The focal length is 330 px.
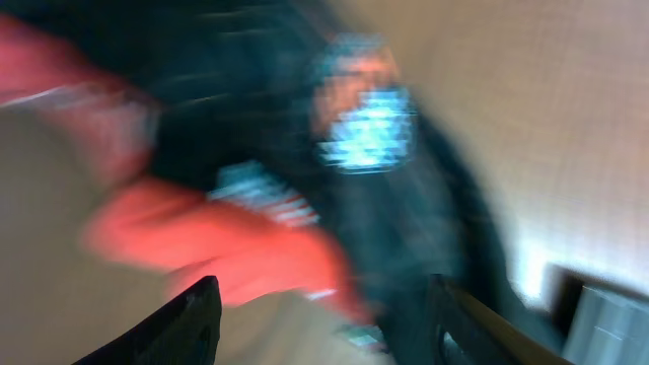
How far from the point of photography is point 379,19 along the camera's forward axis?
0.640 ft

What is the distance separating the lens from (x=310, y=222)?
18.0 centimetres

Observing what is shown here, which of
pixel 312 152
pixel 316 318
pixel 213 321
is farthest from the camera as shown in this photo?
pixel 316 318

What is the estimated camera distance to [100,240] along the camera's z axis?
8.29 inches

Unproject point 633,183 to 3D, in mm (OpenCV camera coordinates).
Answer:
(183, 1, 192)

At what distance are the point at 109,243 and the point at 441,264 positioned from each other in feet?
0.673

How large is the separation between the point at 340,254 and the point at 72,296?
179mm

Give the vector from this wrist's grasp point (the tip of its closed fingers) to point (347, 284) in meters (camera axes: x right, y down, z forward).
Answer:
(0.015, 0.023, 0.090)

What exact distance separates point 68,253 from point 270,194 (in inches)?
5.78

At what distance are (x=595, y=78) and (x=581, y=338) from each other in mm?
150

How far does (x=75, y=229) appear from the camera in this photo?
0.693ft

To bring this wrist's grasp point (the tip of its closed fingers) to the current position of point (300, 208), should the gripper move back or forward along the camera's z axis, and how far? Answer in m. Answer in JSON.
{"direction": "forward", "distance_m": 0.084}

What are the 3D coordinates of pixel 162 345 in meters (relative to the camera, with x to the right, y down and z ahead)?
(-0.030, 0.032, 0.063)

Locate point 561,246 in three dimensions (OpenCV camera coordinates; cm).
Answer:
(14.3, 3.9, 19.5)

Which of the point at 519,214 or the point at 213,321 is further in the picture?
the point at 519,214

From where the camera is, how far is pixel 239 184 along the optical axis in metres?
0.179

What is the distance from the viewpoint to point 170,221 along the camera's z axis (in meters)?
0.178

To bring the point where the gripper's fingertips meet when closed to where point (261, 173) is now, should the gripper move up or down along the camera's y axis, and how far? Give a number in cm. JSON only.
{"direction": "up", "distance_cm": 3.9}

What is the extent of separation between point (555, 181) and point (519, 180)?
0.021 meters

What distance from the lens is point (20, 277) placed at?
0.214 meters

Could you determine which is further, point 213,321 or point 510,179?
point 510,179

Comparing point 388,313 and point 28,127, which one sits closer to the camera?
point 388,313

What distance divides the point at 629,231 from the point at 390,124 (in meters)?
0.156

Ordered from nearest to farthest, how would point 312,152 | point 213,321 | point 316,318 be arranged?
point 213,321 < point 312,152 < point 316,318

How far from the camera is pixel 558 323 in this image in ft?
0.644

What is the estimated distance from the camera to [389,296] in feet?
0.599

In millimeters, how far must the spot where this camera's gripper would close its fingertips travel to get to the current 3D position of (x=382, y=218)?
94
